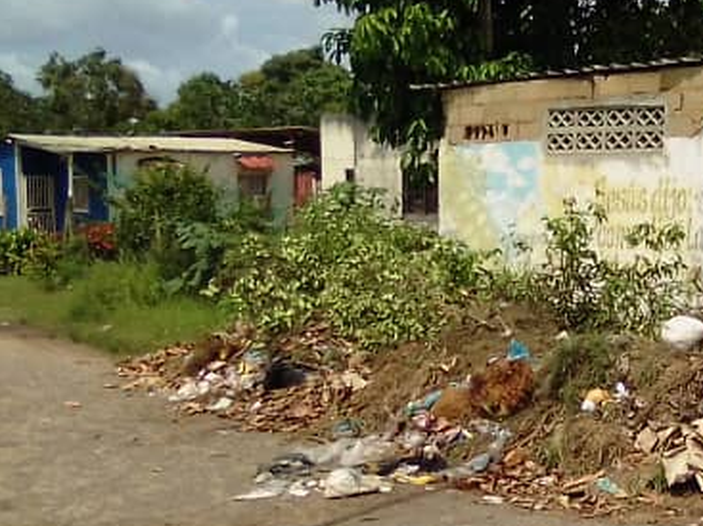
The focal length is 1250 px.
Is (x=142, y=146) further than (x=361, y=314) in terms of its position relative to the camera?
Yes

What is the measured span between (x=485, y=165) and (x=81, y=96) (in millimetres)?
34136

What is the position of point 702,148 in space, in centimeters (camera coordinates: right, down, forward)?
(314, -104, 1102)

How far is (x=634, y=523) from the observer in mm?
6662

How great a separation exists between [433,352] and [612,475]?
2.45m

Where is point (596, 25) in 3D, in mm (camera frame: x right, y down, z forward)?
(3274, -3171, 16644)

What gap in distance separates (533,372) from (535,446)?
79 centimetres

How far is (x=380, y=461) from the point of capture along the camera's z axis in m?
8.02

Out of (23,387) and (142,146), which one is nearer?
(23,387)

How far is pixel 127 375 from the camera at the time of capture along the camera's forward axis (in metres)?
12.1

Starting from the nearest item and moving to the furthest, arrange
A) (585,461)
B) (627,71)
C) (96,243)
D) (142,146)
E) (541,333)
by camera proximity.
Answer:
(585,461), (541,333), (627,71), (96,243), (142,146)

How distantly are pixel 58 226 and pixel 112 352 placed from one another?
1392 cm

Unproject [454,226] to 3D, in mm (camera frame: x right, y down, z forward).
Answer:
(1146, -400, 13810)

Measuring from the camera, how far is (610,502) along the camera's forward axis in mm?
7040

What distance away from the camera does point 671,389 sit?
780 cm

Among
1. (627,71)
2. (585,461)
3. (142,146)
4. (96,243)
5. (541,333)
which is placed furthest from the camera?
(142,146)

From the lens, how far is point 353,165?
2333cm

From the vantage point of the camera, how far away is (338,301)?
34.6 ft

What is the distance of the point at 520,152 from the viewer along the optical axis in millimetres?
12900

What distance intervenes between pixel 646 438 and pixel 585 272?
2.57 metres

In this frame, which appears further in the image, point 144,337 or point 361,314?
point 144,337

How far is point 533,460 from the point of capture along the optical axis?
307 inches

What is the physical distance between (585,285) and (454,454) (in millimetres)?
2298
